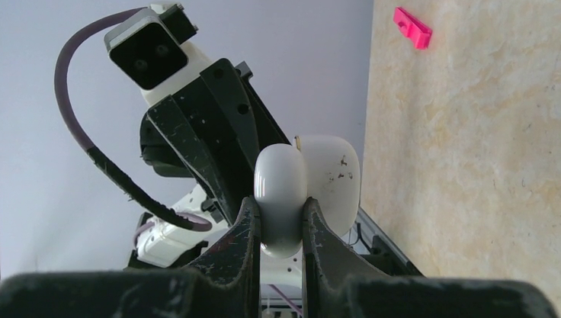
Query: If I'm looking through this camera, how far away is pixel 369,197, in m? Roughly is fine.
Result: 0.76
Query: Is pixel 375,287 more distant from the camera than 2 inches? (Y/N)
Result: N
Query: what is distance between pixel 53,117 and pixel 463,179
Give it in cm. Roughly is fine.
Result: 90
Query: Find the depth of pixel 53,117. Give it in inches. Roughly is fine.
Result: 32
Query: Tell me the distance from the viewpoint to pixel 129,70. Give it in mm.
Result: 234
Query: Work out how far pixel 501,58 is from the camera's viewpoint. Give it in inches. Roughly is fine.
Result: 13
